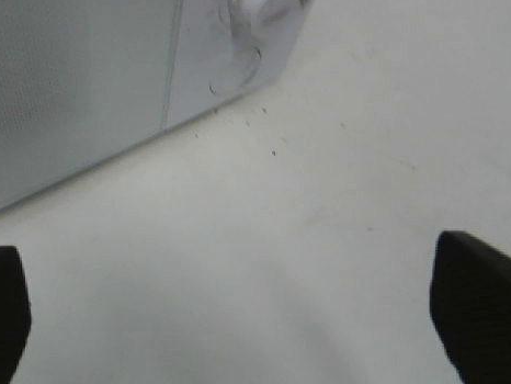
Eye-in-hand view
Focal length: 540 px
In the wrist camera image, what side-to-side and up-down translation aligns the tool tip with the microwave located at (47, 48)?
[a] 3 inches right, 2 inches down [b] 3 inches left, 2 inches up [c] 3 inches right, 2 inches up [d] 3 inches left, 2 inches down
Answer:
b
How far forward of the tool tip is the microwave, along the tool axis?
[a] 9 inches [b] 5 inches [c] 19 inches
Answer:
b
